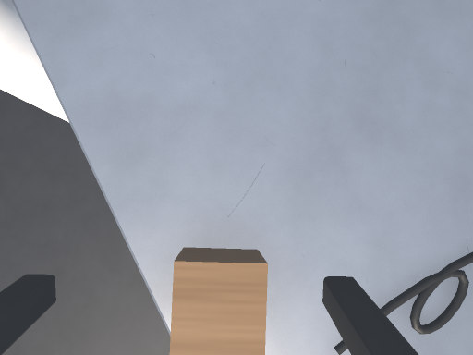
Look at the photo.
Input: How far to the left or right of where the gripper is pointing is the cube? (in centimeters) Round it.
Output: right by 1
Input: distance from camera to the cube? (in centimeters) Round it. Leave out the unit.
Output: 19
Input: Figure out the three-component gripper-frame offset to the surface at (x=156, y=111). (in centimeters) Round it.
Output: left by 4, up by 8, forward by 12
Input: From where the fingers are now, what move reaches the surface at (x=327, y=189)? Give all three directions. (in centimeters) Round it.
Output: right by 9, up by 2, forward by 11
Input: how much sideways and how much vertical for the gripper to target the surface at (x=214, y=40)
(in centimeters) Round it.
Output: right by 1, up by 13
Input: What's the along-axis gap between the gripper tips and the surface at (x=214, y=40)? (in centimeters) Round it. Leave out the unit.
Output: 13
